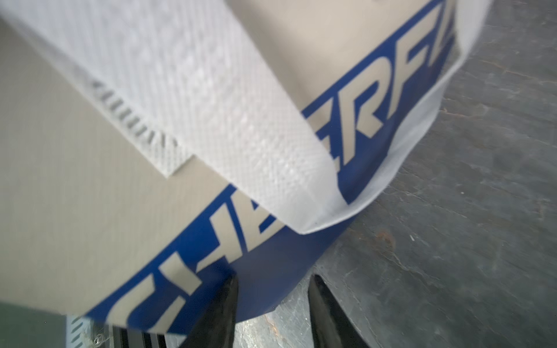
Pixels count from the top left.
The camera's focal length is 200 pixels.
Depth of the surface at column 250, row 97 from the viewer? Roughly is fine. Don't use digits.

five centimetres

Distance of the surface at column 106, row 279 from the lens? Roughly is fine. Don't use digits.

six centimetres

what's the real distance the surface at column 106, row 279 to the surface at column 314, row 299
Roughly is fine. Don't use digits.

seven centimetres

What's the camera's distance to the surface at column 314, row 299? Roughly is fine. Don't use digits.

eight centimetres

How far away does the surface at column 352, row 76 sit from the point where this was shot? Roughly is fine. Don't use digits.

seven centimetres

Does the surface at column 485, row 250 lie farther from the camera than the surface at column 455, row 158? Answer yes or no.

no

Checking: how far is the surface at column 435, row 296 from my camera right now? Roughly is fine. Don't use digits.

eighteen centimetres

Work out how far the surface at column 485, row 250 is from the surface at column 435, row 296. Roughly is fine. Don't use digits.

six centimetres

